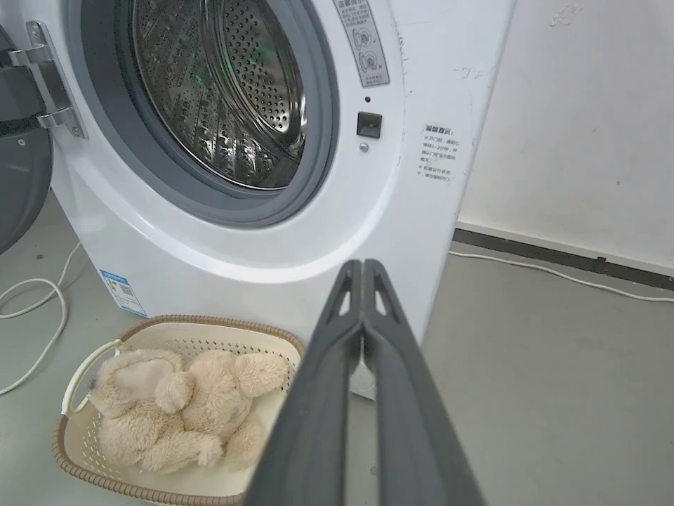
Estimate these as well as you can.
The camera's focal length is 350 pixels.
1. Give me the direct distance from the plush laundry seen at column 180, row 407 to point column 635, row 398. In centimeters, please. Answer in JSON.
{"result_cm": 77.1}
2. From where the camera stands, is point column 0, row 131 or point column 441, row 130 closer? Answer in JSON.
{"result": "point column 441, row 130"}
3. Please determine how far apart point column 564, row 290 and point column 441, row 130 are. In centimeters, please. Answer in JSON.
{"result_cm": 72.7}
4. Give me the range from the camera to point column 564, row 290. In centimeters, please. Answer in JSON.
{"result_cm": 79.9}
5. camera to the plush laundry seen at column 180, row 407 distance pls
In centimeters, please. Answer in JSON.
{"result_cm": 46.6}
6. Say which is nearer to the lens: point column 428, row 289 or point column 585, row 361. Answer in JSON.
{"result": "point column 428, row 289"}
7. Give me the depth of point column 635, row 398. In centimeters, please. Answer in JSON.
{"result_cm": 59.2}
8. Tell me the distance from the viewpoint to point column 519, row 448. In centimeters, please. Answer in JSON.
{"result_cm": 54.1}
